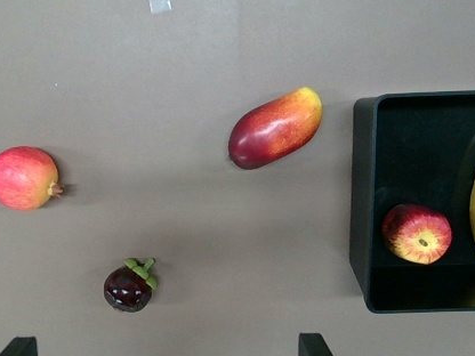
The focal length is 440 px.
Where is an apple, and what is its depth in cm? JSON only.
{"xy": [417, 233], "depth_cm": 50.5}
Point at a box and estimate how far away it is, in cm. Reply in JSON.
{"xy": [419, 144], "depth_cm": 54.2}
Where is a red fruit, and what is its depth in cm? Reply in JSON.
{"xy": [24, 174], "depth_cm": 50.3}
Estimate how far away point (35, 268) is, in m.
0.601
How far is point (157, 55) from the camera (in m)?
0.529
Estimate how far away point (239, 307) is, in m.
0.601
